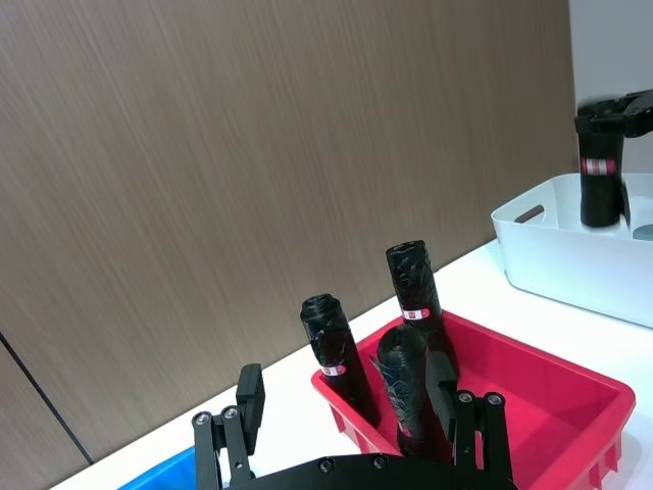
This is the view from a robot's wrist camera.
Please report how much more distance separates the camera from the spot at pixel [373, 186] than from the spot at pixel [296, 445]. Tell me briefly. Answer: Approximately 0.176 metres.
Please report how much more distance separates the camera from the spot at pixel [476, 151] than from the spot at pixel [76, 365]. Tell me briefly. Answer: Approximately 0.222 metres.
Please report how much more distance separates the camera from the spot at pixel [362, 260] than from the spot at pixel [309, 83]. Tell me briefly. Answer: Approximately 0.095 metres.
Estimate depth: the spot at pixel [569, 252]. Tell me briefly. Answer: Depth: 0.477 metres.
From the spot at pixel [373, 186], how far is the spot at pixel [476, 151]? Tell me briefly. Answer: It comes to 0.219 metres.
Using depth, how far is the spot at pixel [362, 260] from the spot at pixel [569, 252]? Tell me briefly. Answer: Just about 0.287 metres.
